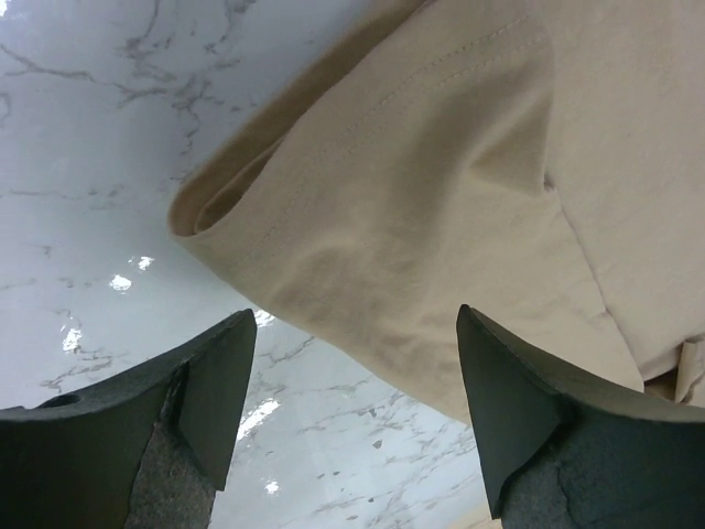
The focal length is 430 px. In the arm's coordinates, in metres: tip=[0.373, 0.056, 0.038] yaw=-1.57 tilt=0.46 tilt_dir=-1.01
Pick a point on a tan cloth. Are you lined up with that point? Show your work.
Tan cloth: pixel (386, 198)
Going straight down, the gripper lands at: (332, 284)
Gap right in the picture ≈ 0.023 m
Gap up in the picture ≈ 0.030 m
Picture right, in the arm's axes = (cos(yaw), sin(yaw)) = (cos(-1.57), sin(-1.57)) = (0.001, -1.000)
Picture up, in the arm's axes = (-sin(yaw), cos(yaw)) = (1.000, 0.001)
Move = gap right · picture right + gap up · picture up = 0.023 · (0.001, -1.000) + 0.030 · (1.000, 0.001) = (0.030, -0.023) m
Goal = tip + move = (0.373, 0.056) + (0.030, -0.023) = (0.403, 0.033) m
Length of the move = √(0.030² + (-0.023)²) = 0.038 m
Lined up (within 0.02 m)? 0.038 ≥ 0.02, so no
